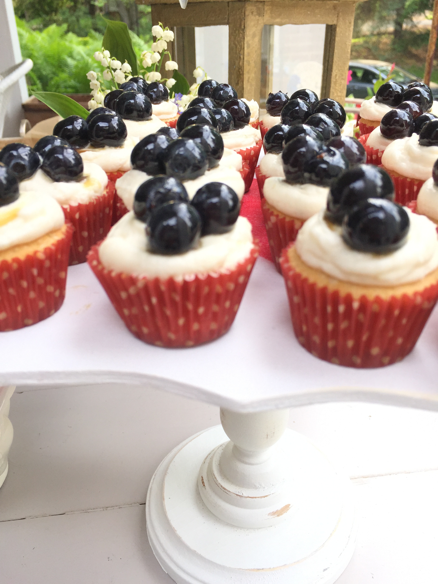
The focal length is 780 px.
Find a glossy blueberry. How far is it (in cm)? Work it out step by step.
Position in the image: (357, 190)
Opposite edges: (324, 214), (386, 173)
Span in the image = sqrt((386 - 324)^2 + (214 - 173)^2) = 74 px
Physical span ≈ 2.1 cm
Depth = focal length * physical span / span in the image = 780 * 2.1 / 74 = 22.1 cm
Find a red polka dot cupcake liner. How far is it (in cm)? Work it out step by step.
Position in the image: (176, 303)
Opposite edges: (110, 301), (239, 304)
Span in the image = sqrt((239 - 110)^2 + (304 - 301)^2) = 129 px
Physical span ≈ 3.9 cm
Depth = focal length * physical span / span in the image = 780 * 3.9 / 129 = 23.6 cm
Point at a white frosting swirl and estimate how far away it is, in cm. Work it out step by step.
Position in the image: (178, 265)
Opposite edges: (99, 252), (252, 249)
Span in the image = sqrt((252 - 99)^2 + (252 - 249)^2) = 153 px
Physical span ≈ 4.6 cm
Depth = focal length * physical span / span in the image = 780 * 4.6 / 153 = 23.5 cm
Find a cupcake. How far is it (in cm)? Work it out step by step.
Position in the image: (177, 263)
Opposite edges: (149, 343), (207, 184)
Span in the image = sqrt((207 - 149)^2 + (343 - 184)^2) = 169 px
Physical span ≈ 5.1 cm
Depth = focal length * physical span / span in the image = 780 * 5.1 / 169 = 23.5 cm
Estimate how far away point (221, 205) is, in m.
0.230
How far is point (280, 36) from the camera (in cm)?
49.9
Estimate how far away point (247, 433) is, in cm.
32.4
